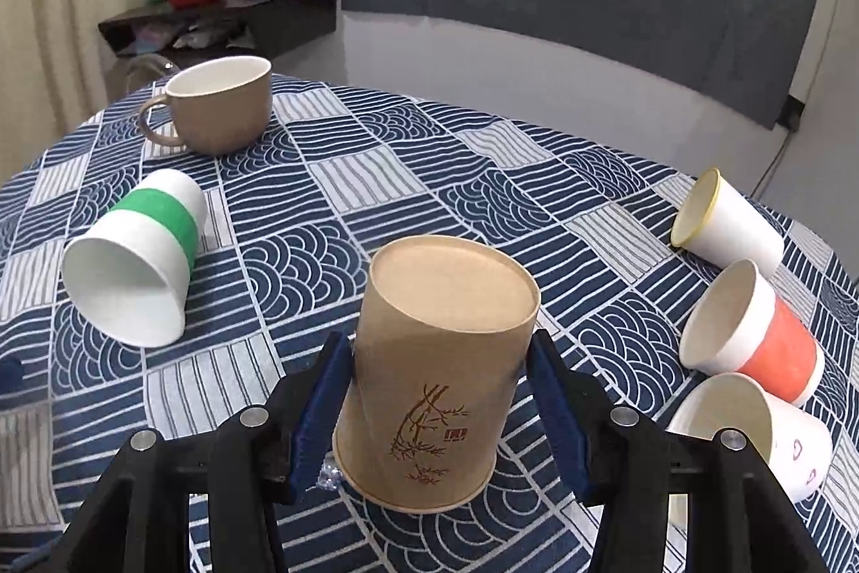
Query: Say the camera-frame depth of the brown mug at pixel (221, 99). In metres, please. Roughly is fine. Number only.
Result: 0.27
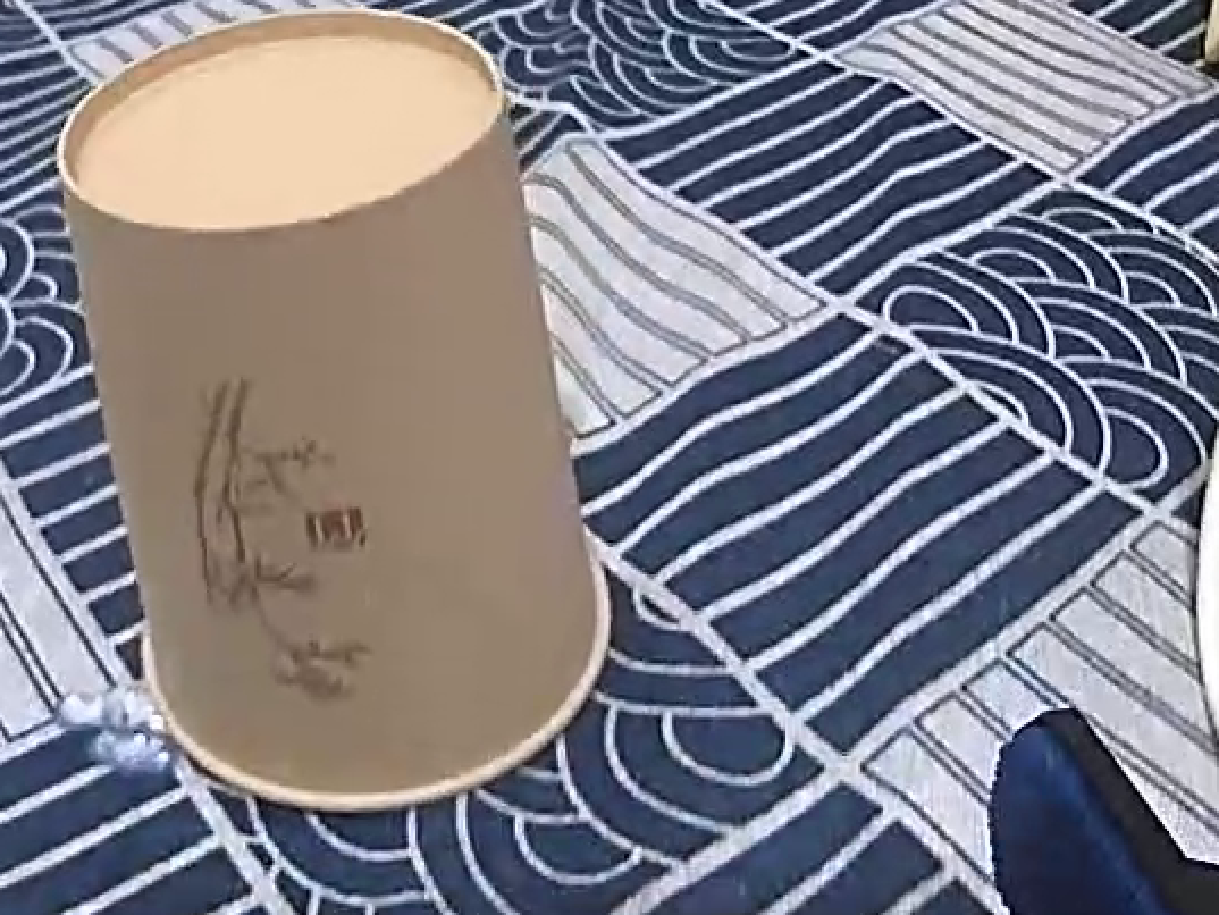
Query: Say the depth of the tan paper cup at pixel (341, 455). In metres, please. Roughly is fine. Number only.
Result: 0.15
